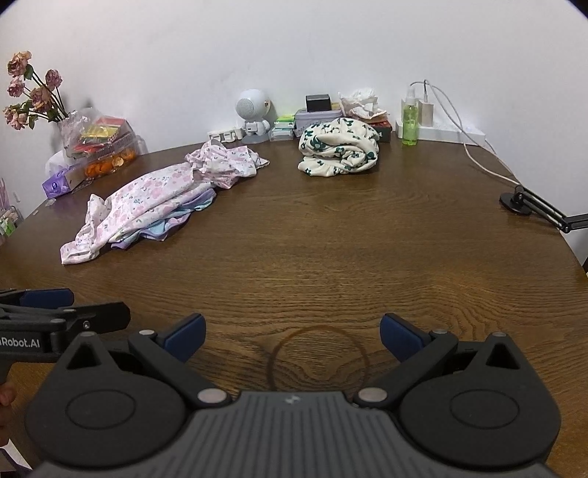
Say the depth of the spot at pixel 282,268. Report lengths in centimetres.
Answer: 28.7 centimetres.
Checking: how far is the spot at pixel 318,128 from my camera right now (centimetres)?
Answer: 44.3 centimetres.
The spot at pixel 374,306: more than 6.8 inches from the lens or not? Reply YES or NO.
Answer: YES.
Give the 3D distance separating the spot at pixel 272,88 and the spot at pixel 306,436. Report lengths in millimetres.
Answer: 711 millimetres.
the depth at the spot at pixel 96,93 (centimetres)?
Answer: 65.1 centimetres.
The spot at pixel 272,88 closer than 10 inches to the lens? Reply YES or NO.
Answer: NO.
